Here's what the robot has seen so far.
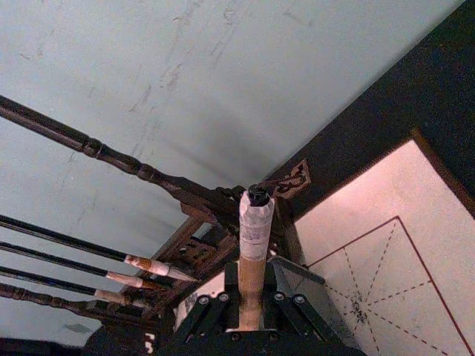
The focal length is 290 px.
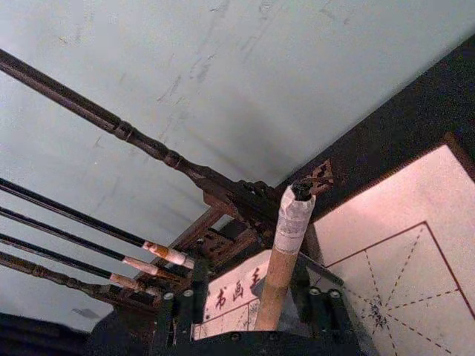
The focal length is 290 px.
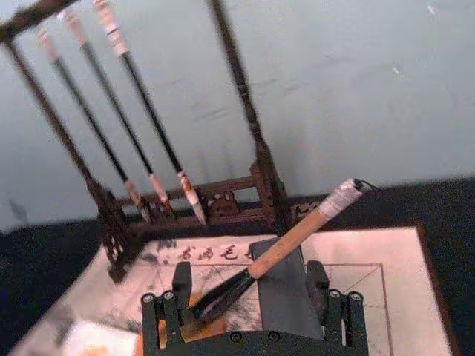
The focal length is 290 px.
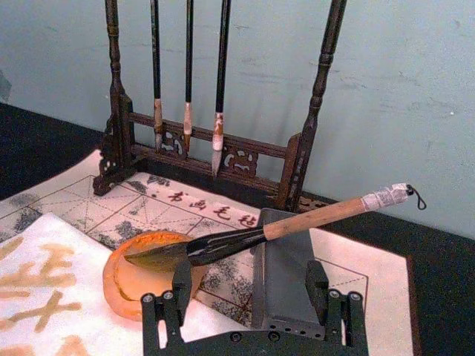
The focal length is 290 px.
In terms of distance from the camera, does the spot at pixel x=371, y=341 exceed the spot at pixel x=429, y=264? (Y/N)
N.

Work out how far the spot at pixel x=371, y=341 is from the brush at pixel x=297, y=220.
12.2 centimetres.

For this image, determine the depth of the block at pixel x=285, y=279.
22.1 centimetres.

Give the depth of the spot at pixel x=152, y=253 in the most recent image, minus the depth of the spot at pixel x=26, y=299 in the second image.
-43.5 centimetres.

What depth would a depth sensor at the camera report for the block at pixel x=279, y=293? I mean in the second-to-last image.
23.9 centimetres.

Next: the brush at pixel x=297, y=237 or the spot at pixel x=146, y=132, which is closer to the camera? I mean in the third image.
The brush at pixel x=297, y=237.

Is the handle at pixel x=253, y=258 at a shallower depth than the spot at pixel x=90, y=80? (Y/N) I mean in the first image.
Y.

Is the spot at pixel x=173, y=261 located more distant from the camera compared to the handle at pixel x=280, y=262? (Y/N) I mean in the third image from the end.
Y.

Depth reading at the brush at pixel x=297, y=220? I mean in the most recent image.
23.8 centimetres.

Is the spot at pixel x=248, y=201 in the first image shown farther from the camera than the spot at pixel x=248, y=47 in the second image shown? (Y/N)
N.

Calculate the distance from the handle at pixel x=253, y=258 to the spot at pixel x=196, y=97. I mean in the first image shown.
21.2 centimetres.

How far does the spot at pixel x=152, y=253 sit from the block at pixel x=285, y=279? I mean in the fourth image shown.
14.2 centimetres.

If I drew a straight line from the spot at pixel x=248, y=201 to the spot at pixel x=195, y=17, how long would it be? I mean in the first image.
20.1 centimetres.

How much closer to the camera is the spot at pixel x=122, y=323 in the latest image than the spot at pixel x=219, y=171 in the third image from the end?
14.9 centimetres.

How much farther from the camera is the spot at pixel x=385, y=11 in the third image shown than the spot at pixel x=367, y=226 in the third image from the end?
5.8 centimetres.

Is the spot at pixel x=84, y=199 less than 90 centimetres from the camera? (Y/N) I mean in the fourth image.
Y.

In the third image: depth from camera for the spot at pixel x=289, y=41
34.8 centimetres.

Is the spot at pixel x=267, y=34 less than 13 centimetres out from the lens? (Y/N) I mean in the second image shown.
N.

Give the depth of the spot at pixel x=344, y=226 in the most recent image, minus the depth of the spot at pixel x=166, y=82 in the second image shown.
8.4 centimetres.

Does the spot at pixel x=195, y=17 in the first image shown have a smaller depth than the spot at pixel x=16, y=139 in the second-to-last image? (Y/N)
Y.

